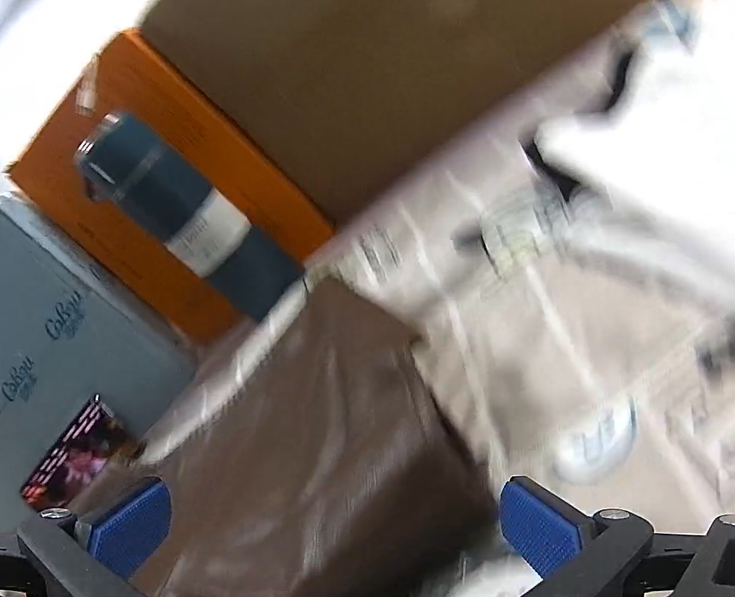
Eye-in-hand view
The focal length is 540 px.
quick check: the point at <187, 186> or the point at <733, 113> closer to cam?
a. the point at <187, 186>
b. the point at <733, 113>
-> b
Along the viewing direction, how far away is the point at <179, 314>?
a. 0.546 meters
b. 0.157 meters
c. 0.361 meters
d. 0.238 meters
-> a
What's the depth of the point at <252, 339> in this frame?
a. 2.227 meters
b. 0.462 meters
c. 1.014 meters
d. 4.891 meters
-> b
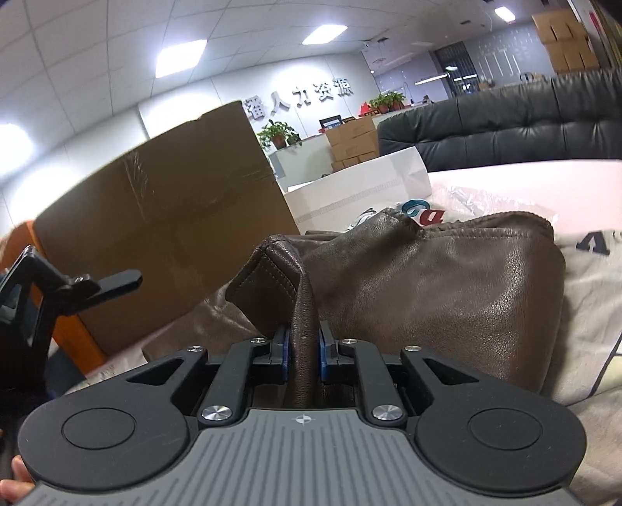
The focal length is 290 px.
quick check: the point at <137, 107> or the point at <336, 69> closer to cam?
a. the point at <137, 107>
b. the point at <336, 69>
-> a
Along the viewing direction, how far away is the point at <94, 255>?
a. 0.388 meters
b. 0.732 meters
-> a
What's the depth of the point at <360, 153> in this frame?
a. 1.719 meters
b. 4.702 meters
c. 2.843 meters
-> c
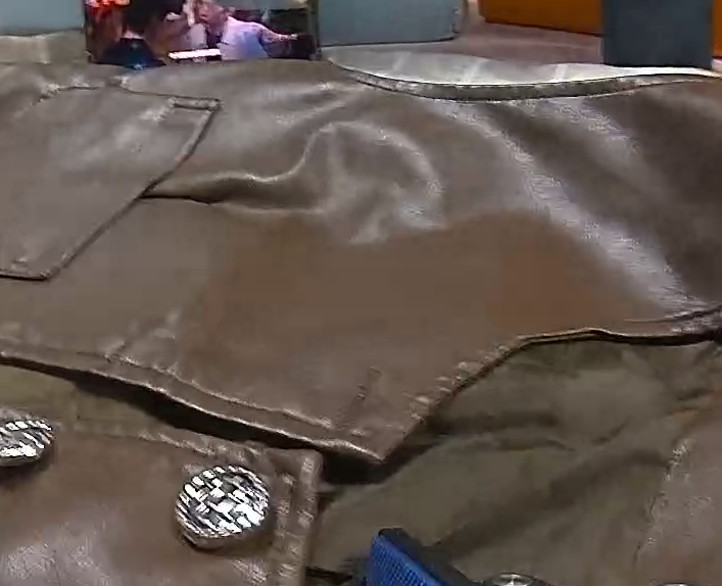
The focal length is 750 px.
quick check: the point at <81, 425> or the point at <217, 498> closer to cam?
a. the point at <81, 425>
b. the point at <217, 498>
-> b
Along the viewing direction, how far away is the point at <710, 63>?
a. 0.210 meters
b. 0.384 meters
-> b
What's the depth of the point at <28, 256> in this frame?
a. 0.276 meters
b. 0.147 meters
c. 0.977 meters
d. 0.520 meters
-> a
